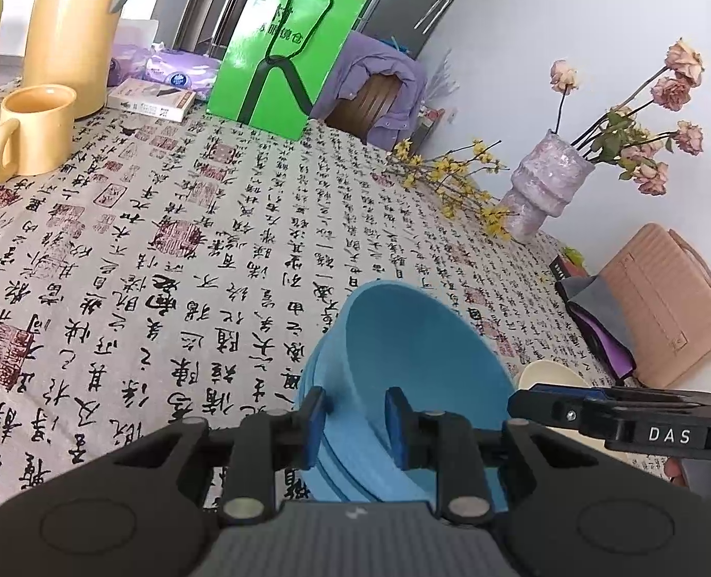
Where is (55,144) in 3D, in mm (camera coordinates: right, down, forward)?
(-317, -156, 295)

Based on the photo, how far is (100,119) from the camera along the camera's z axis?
41.4 cm

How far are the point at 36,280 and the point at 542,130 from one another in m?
1.527

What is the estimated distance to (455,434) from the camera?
0.290 feet

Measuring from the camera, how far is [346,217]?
1.638ft

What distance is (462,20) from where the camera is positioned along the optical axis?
2.095 metres

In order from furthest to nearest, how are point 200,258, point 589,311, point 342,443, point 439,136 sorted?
point 439,136, point 589,311, point 200,258, point 342,443

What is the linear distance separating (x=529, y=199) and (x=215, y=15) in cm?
431.1

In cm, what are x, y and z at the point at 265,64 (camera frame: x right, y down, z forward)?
(-14.2, -35.3, 52.0)

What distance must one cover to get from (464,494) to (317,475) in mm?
121

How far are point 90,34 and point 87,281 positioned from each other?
34.3cm

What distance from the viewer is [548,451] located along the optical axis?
0.080m

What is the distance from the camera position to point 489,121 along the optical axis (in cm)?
160.8

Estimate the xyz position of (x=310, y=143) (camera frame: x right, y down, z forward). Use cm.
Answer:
(-7.6, -24.9, 62.7)

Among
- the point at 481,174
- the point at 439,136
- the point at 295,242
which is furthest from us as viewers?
the point at 439,136

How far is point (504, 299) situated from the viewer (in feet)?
1.793

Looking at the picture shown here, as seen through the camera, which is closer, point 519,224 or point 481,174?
point 519,224

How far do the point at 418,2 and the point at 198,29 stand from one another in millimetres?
2276

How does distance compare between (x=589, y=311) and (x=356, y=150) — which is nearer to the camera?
(x=589, y=311)

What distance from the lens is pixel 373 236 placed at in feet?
1.631

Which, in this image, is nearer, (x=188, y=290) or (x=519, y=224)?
(x=188, y=290)

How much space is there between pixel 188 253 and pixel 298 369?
0.149m

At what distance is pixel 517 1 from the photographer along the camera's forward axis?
1540 mm
